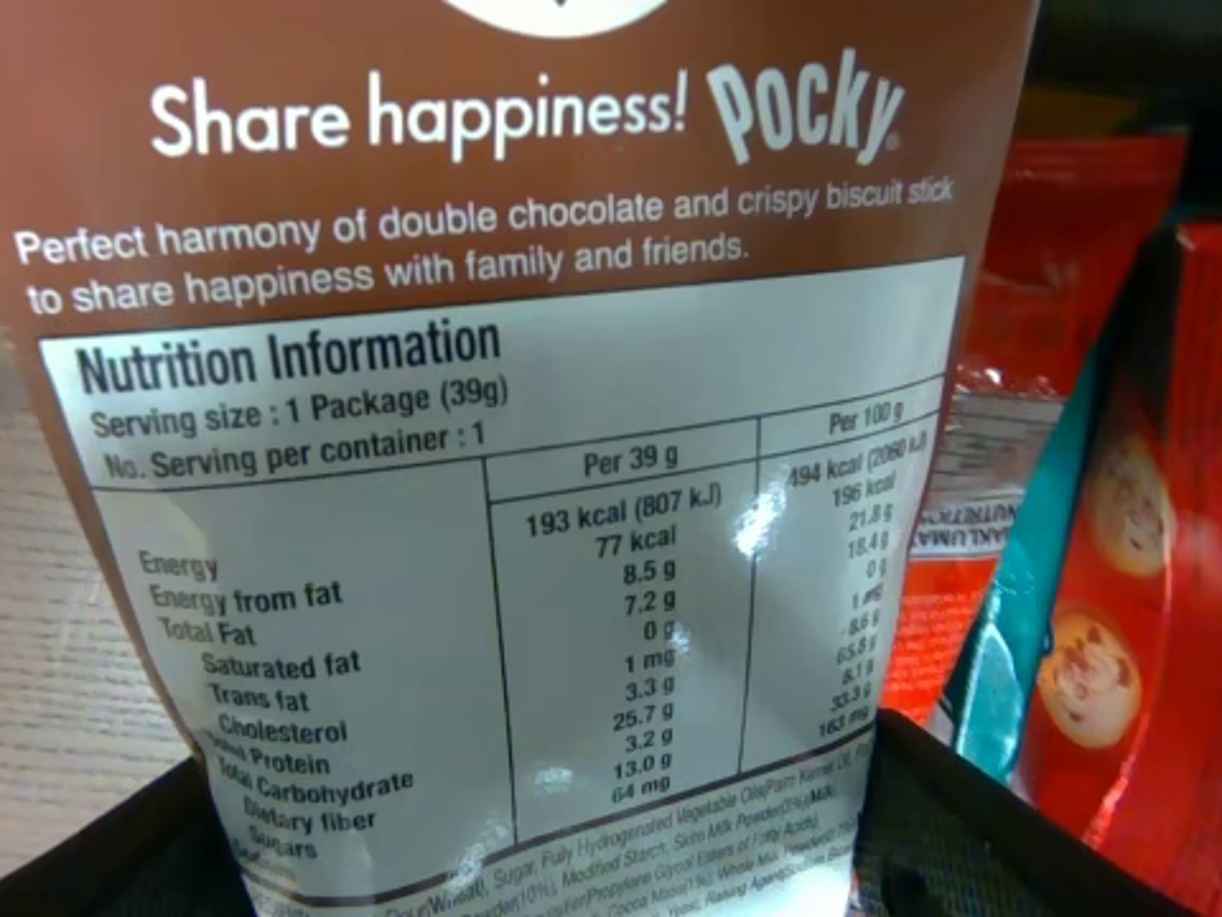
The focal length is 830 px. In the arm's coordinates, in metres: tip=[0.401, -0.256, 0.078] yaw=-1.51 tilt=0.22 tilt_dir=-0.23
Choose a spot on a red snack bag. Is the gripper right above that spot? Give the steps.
Red snack bag: at (1085, 194)
Spot straight below the gripper: (566, 752)
Error right in the picture ≈ 0.065 m
Error up in the picture ≈ 0.064 m
Picture right, in the arm's axes = (cos(yaw), sin(yaw)) = (cos(-1.51), sin(-1.51)) = (0.061, -0.998)
Picture up, in the arm's axes = (-sin(yaw), cos(yaw)) = (0.998, 0.061)
Move = error right × picture right + error up × picture up = 0.065 × (0.061, -0.998) + 0.064 × (0.998, 0.061) = (0.068, -0.061) m
Goal = tip + move = (0.401, -0.256) + (0.068, -0.061) = (0.469, -0.317) m
Distance to move = √(0.068² + (-0.061)²) = 0.091 m
Lined up (within 0.02 m)? 0.091 ≥ 0.02, so no
